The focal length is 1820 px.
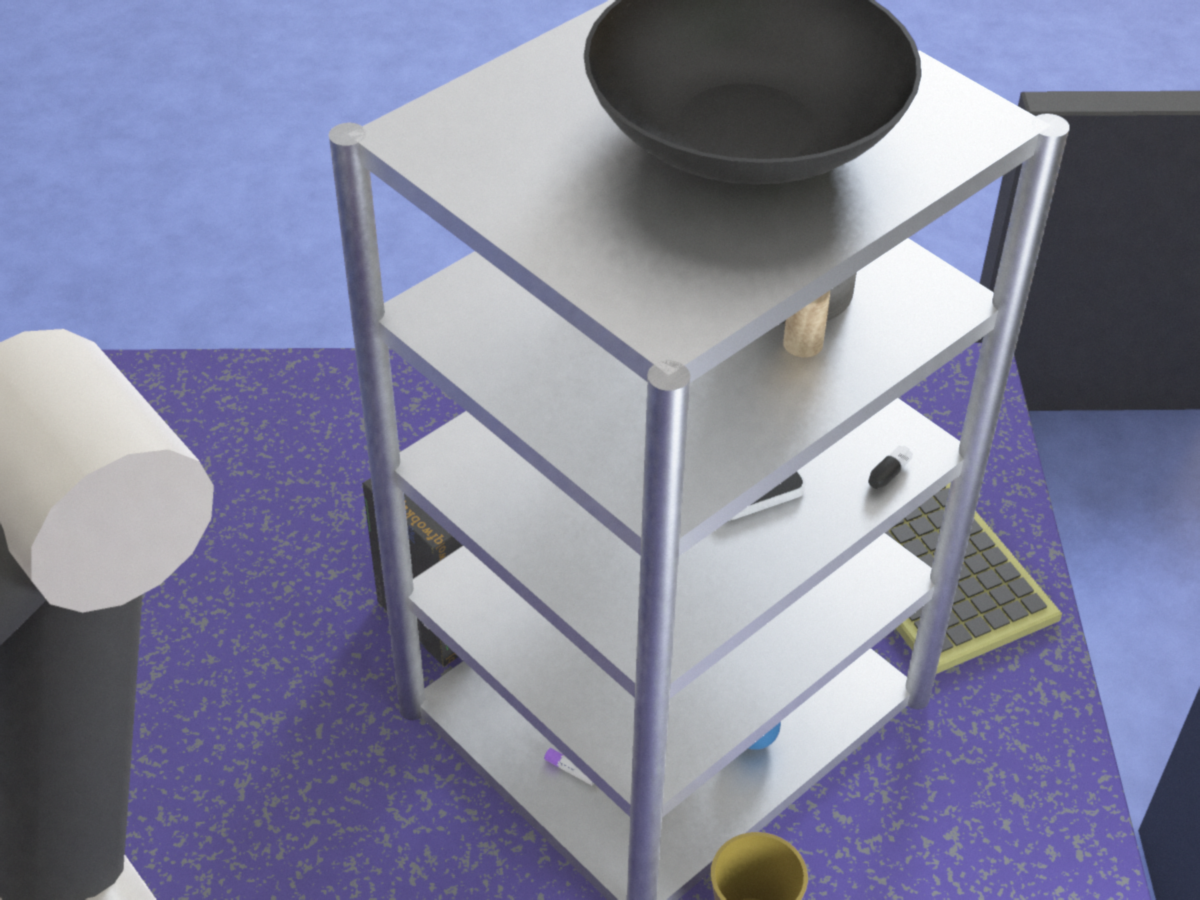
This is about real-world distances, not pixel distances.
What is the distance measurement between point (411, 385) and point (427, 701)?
378mm

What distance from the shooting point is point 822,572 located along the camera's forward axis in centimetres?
120.5

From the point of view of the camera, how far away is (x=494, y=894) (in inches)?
53.75

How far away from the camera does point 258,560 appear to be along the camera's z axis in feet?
5.196

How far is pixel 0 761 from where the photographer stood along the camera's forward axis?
1.071 m

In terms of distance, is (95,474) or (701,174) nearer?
(95,474)

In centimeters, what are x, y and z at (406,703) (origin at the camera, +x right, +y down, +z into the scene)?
(-15.5, 20.3, 145.5)

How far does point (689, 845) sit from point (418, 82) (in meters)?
2.514

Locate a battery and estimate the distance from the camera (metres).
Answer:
(565,764), 1.414 metres

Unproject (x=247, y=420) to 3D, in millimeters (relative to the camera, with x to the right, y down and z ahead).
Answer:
(-329, -28, 1699)

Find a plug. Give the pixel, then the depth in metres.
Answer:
[889, 467], 1.243 metres

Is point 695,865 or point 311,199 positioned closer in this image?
point 695,865

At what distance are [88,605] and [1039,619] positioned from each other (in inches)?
33.96

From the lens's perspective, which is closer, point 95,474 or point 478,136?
point 95,474

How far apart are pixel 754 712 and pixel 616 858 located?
174 mm

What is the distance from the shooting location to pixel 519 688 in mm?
1303

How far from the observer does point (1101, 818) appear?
1.415m

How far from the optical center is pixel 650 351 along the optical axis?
0.934 meters

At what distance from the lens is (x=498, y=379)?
1.118 metres
